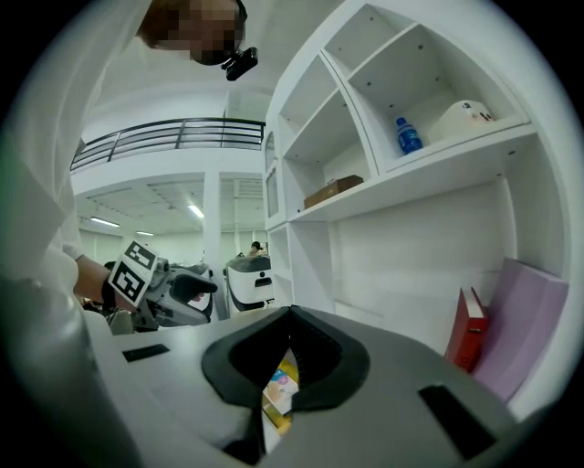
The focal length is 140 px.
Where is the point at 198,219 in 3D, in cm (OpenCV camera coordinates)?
(-275.9, -44.5, 356.2)

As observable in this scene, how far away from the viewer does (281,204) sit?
61.1 centimetres

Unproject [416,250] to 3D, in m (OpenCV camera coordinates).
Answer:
(0.418, 0.054, 0.367)

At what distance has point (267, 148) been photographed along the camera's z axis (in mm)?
804

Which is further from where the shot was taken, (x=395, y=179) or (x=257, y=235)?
(x=257, y=235)

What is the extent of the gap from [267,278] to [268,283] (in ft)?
0.177

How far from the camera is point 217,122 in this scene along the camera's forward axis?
2.158 meters

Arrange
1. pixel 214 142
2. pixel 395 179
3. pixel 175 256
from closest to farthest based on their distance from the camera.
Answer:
pixel 395 179, pixel 214 142, pixel 175 256

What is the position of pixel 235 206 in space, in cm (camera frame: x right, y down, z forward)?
(-155.7, -79.5, 358.2)

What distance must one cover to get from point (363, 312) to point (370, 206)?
0.462m

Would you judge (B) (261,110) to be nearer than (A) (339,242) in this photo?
No

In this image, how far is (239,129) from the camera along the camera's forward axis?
2.335 meters

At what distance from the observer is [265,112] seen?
2.841 meters

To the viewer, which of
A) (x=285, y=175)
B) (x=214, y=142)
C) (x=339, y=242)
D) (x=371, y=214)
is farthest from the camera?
(x=214, y=142)

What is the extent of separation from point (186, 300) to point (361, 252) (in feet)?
2.142

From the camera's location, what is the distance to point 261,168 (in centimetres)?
219.2

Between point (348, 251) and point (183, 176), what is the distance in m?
2.546

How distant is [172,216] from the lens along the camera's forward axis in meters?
3.092

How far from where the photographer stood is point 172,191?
2323mm

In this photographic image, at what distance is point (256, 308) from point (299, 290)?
819mm

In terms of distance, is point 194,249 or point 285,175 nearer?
point 285,175

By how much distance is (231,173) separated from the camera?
2.014m

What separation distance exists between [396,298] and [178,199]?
384.4 cm
